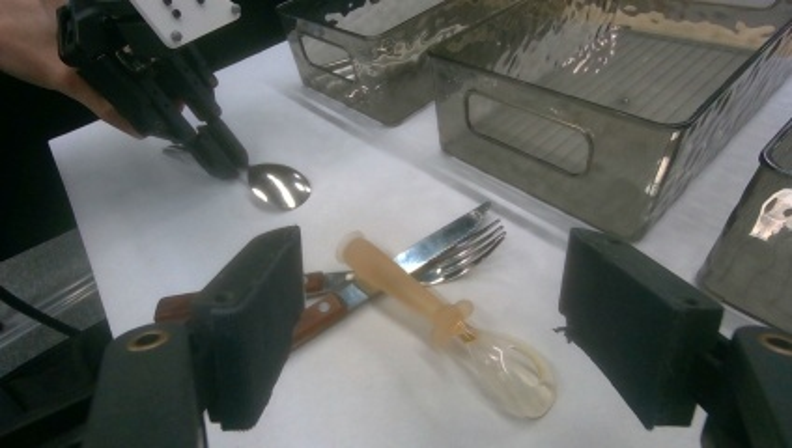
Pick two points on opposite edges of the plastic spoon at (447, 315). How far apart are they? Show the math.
True size: about 12.2 cm
Edge pixels: (365, 240), (550, 408)
Size in pixels = sqrt((550 - 365)^2 + (408 - 240)^2) = 250 px
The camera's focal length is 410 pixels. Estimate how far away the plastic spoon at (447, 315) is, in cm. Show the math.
Distance = focal length * true size / size in pixels = 410 * 12.2 / 250 = 20.0 cm
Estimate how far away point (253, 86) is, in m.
0.441
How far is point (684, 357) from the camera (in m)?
0.069
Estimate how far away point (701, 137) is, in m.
0.199
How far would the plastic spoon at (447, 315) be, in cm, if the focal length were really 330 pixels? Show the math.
Distance = focal length * true size / size in pixels = 330 * 12.2 / 250 = 16.1 cm
